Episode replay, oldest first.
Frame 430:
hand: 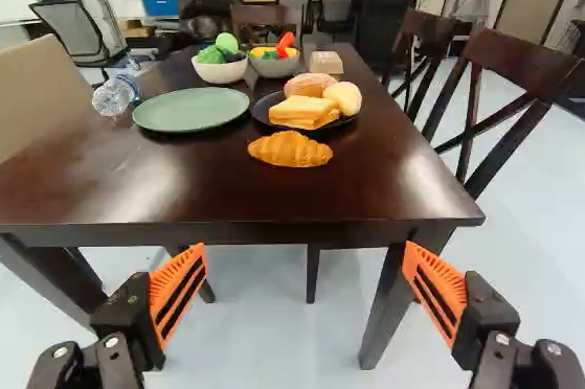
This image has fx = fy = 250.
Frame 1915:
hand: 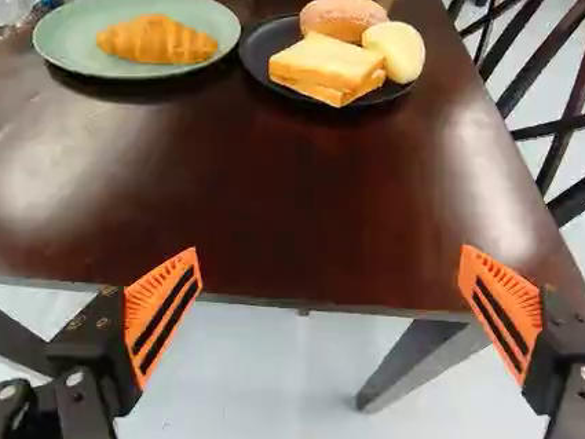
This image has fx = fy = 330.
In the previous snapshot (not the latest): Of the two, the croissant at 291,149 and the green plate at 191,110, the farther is the green plate.
